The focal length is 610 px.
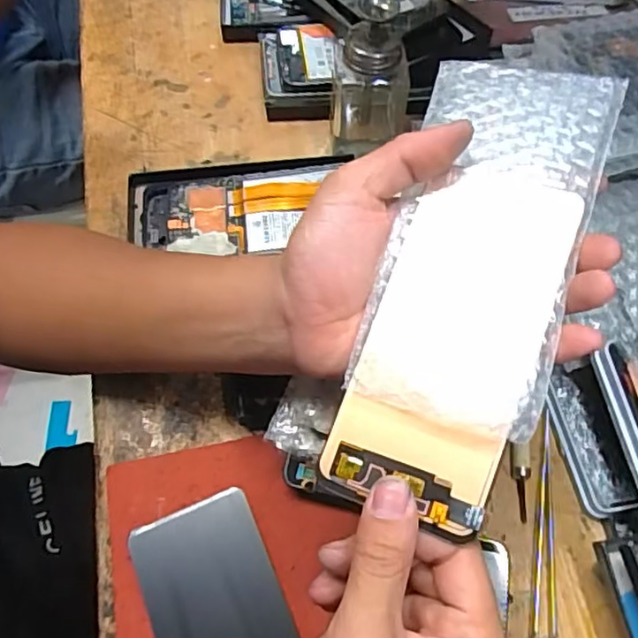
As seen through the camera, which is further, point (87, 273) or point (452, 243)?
point (87, 273)

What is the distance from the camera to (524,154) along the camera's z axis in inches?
11.00

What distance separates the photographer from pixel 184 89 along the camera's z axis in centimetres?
51.2

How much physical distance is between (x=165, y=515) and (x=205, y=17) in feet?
1.434

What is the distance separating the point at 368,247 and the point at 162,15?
40.6 cm

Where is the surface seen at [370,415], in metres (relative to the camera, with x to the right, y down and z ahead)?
(0.023, 0.043, 0.269)

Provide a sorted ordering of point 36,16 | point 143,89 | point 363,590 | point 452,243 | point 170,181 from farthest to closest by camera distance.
point 36,16 > point 143,89 > point 170,181 > point 452,243 > point 363,590

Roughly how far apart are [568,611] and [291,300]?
0.235 metres

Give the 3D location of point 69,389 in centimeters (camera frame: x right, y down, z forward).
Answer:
(-45.5, 12.8, 111.2)

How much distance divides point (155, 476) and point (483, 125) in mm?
265

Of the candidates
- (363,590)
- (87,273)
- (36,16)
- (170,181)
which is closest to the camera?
(363,590)

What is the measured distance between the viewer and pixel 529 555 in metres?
0.349

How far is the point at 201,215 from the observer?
42.8 cm

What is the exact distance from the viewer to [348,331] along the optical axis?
28.3 cm

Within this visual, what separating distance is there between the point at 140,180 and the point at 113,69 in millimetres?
135

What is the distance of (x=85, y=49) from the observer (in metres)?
0.529

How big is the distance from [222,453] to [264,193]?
183mm

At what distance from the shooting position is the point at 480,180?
0.281 metres

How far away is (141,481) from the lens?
1.182 feet

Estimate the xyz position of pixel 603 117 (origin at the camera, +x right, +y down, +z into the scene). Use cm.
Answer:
(13.1, -9.3, 28.1)

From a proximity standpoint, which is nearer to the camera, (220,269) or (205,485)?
(220,269)

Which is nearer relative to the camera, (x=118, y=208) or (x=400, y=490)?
(x=400, y=490)

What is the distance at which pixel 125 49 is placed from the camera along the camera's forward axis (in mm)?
534
